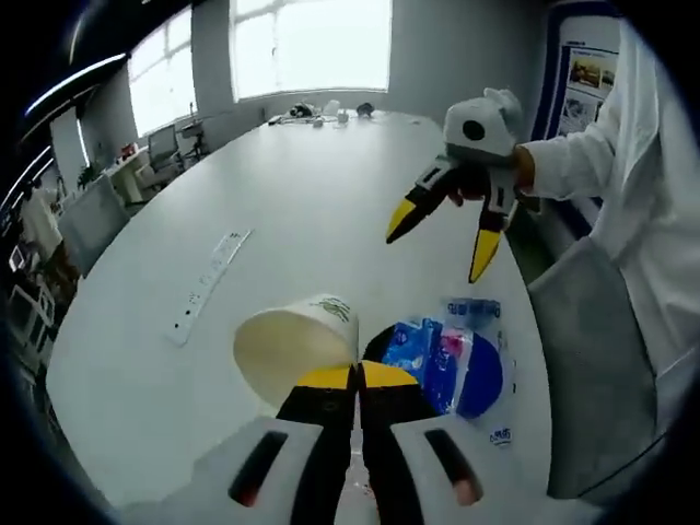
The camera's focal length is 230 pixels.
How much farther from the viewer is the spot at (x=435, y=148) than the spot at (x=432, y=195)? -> That's about 64.4 cm.
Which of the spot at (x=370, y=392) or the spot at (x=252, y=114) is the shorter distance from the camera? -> The closer one is the spot at (x=370, y=392).
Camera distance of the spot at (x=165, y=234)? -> Looks like 45.8 cm.
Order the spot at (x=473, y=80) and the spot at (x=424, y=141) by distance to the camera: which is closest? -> The spot at (x=424, y=141) is the nearer one.
